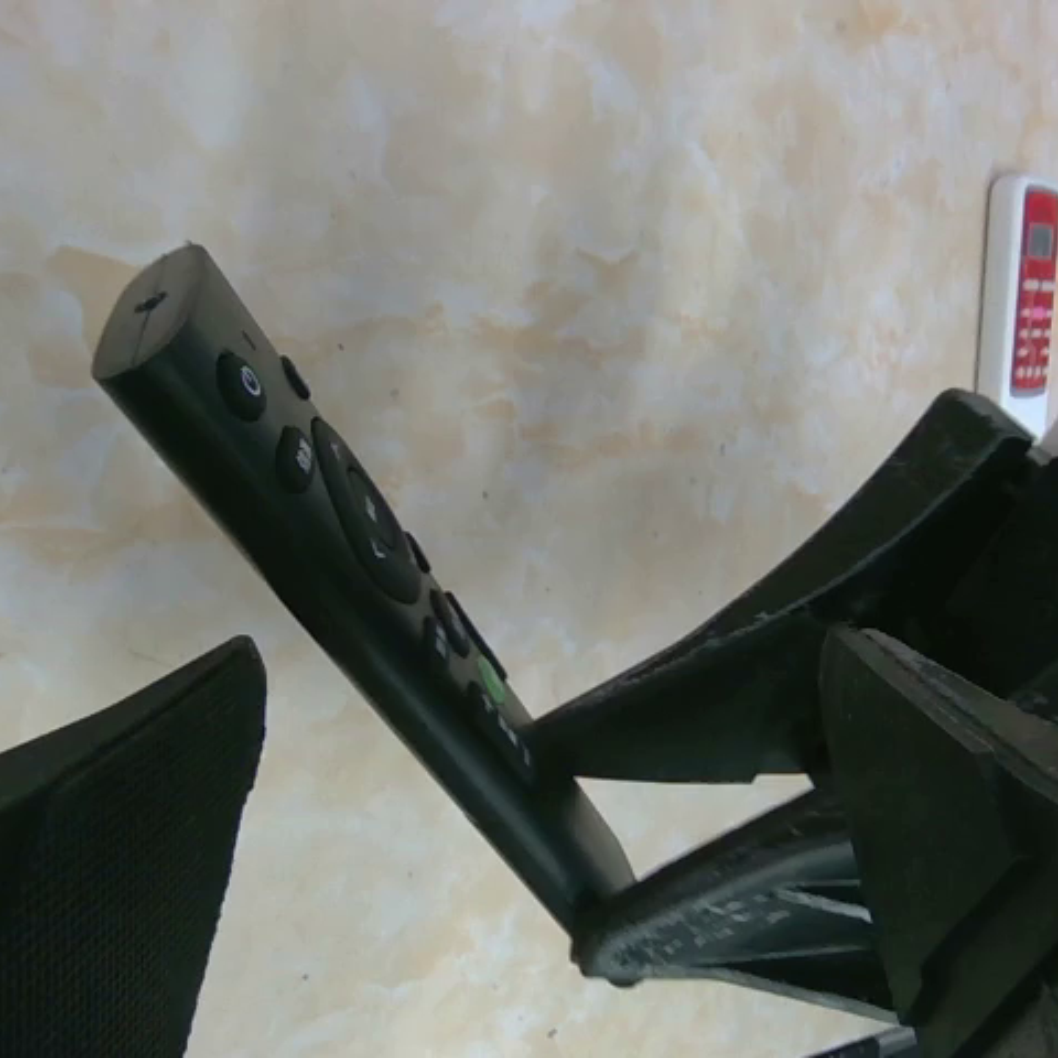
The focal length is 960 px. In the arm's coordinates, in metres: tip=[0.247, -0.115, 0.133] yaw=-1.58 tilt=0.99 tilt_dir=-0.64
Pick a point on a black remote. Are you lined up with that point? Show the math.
Black remote: pixel (192, 373)
Going straight down, the gripper lands at: (234, 559)
Gap right in the picture ≈ -0.052 m
Gap up in the picture ≈ 0.043 m
Picture right, in the arm's axes = (cos(yaw), sin(yaw)) = (cos(-1.58), sin(-1.58)) = (-0.009, -1.000)
Picture up, in the arm's axes = (-sin(yaw), cos(yaw)) = (1.000, -0.009)
Move = gap right × picture right + gap up × picture up = -0.052 × (-0.009, -1.000) + 0.043 × (1.000, -0.009) = (0.043, 0.052) m
New position = tip + move = (0.247, -0.115) + (0.043, 0.052) = (0.290, -0.063) m
Distance to move = √(0.043² + 0.052²) = 0.067 m
Lined up (within 0.02 m)? 0.067 ≥ 0.02, so no
